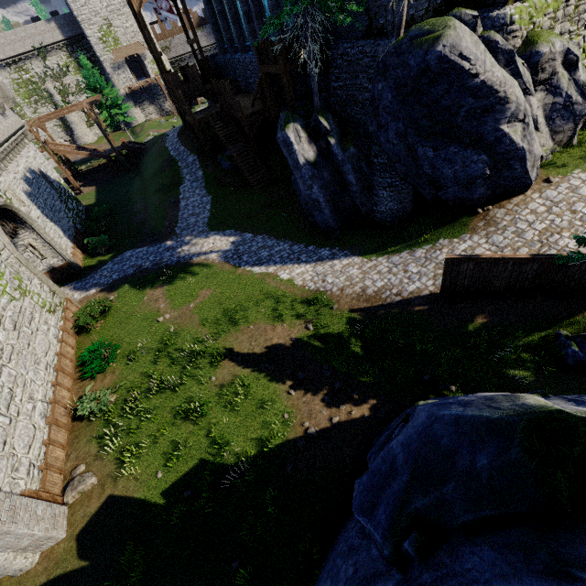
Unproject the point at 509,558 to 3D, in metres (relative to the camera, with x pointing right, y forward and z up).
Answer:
(2.56, 3.47, -3.15)

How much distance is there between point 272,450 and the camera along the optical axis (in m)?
9.99

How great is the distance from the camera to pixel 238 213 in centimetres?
2248

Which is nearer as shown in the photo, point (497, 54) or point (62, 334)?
point (497, 54)

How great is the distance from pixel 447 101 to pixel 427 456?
11.4 metres

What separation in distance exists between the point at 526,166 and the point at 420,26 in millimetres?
6358

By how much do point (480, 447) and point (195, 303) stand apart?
1490 centimetres

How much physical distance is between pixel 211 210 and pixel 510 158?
19.5 meters

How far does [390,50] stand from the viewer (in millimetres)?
10391

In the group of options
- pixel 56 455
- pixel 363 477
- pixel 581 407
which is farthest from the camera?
pixel 56 455

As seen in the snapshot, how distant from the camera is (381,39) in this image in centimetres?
1352

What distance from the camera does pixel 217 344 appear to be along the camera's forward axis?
14141 mm

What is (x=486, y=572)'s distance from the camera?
3494 millimetres

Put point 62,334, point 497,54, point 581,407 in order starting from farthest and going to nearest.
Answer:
point 62,334, point 497,54, point 581,407

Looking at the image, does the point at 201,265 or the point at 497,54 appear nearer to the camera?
the point at 497,54

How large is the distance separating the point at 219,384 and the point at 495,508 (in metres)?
10.3

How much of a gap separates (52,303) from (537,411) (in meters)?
21.6

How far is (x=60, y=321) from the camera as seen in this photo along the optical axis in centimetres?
1672

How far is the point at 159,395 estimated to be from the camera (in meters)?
12.7

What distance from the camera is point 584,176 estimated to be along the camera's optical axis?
466 inches

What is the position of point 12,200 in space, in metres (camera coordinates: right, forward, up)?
(-17.99, 18.78, 5.90)

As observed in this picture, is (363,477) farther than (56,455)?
No

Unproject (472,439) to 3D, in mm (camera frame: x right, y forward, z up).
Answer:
(2866, 4668, -2341)
